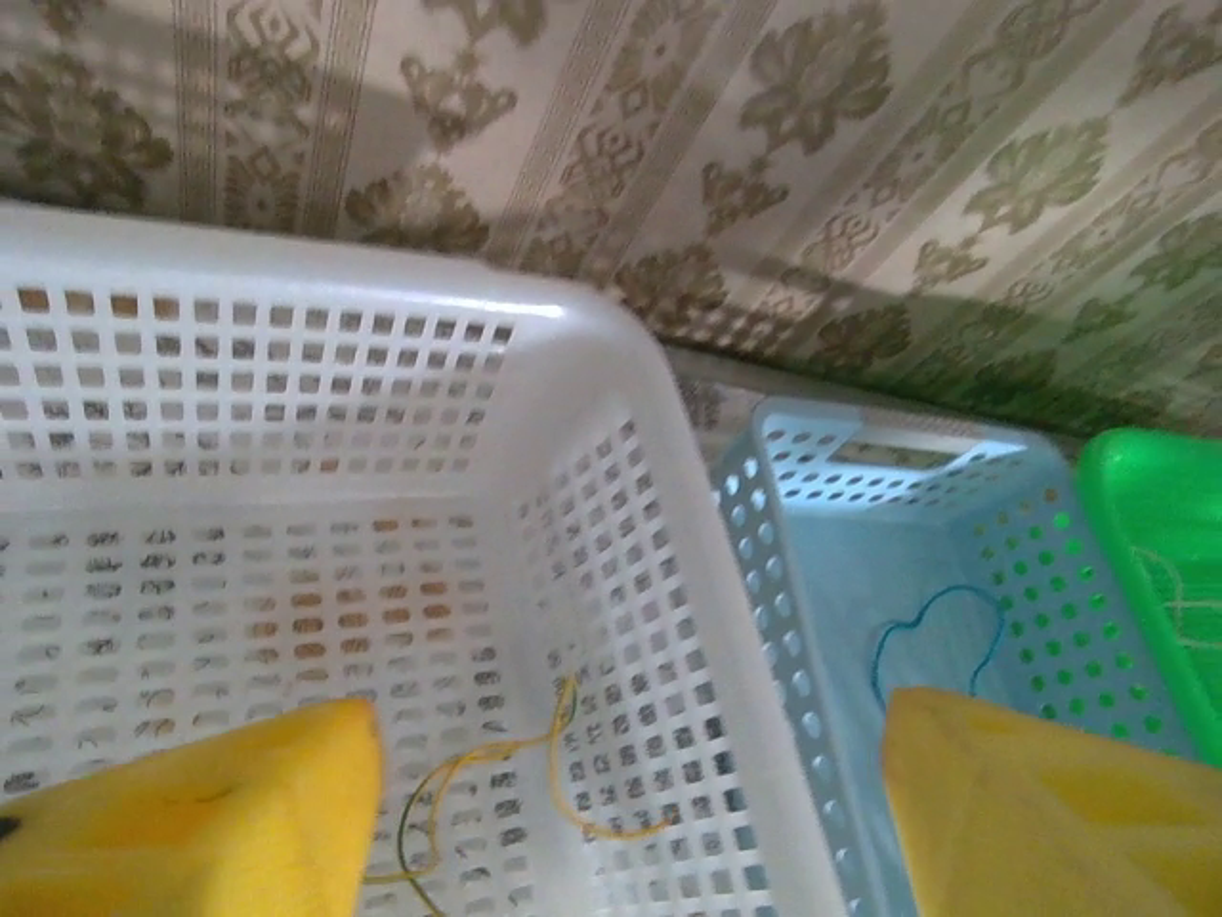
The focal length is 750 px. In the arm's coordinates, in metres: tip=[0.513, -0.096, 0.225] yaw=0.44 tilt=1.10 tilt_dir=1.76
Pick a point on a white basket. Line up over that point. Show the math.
White basket: pixel (573, 383)
Spot straight below the gripper: (371, 872)
Gap right in the picture ≈ 0.034 m
Gap up in the picture ≈ 0.153 m
Picture right, in the arm's axes = (cos(yaw), sin(yaw)) = (cos(0.44), sin(0.44)) = (0.905, 0.426)
Picture up, in the arm's axes = (-sin(yaw), cos(yaw)) = (-0.426, 0.905)
Move = gap right × picture right + gap up × picture up = 0.034 × (0.905, 0.426) + 0.153 × (-0.426, 0.905) = (-0.034, 0.153) m
Target = tip + move = (0.513, -0.096) + (-0.034, 0.153) = (0.479, 0.057) m
Distance to move = √((-0.034)² + 0.153²) = 0.157 m
Already lined up (within 0.02 m)? 0.157 ≥ 0.02, so no
